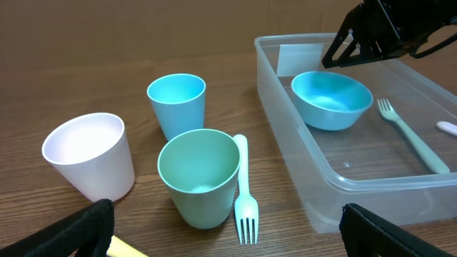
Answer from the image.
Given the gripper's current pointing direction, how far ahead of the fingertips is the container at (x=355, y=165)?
roughly 7.3 in
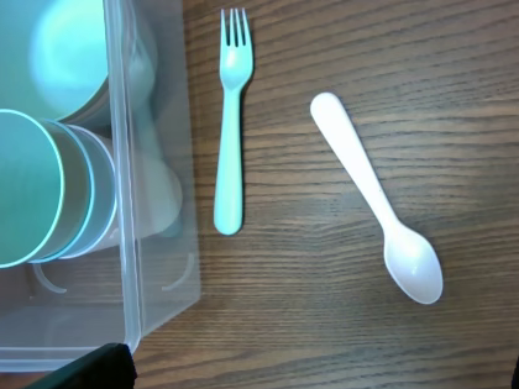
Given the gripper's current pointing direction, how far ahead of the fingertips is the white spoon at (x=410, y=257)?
roughly 6.3 in
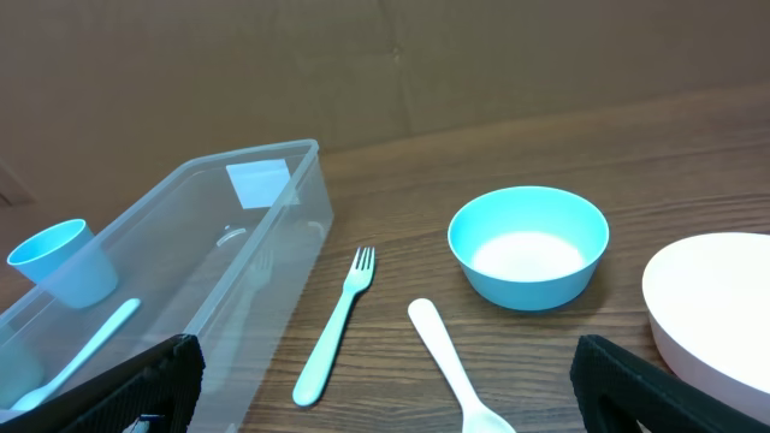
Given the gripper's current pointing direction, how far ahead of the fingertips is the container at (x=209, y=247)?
roughly 13.7 in
